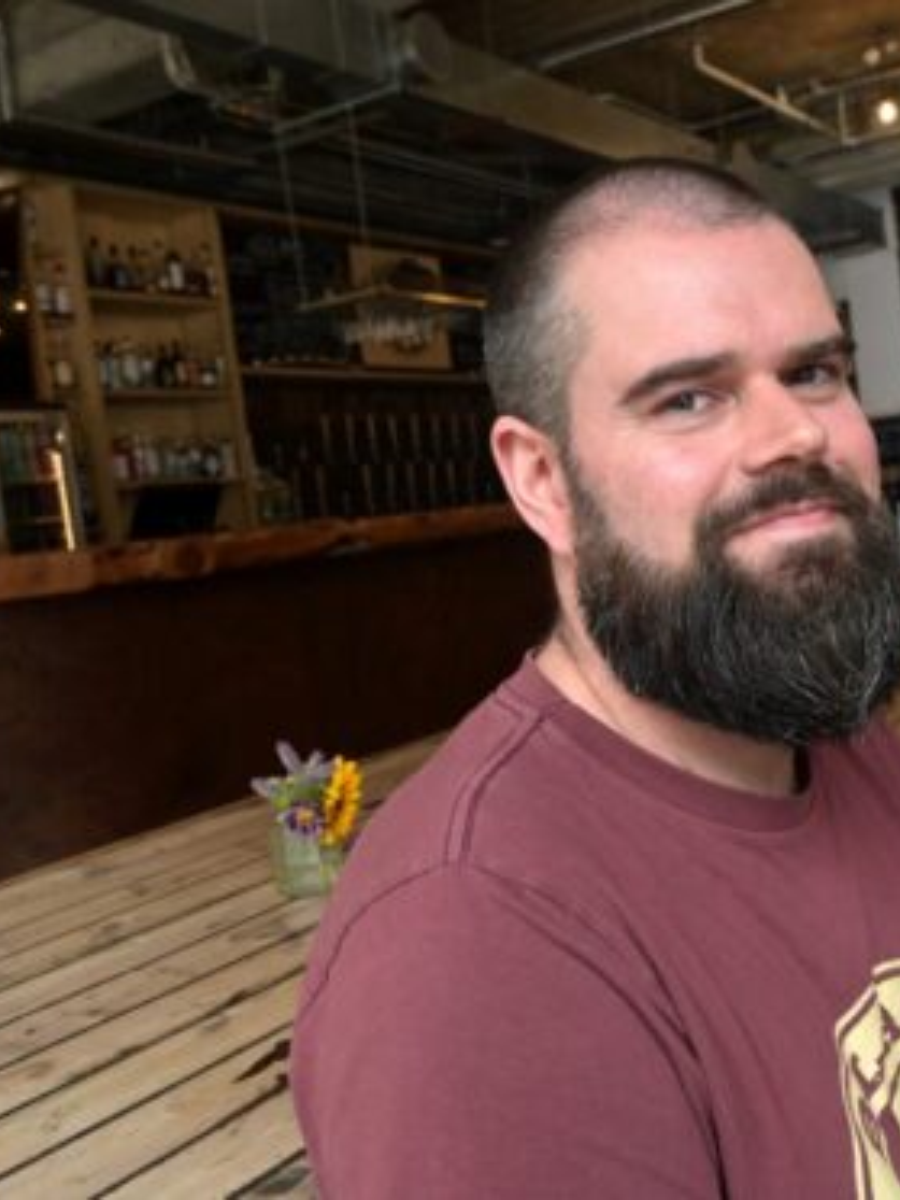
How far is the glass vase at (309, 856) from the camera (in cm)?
185.7
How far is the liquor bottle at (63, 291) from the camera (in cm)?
654.1
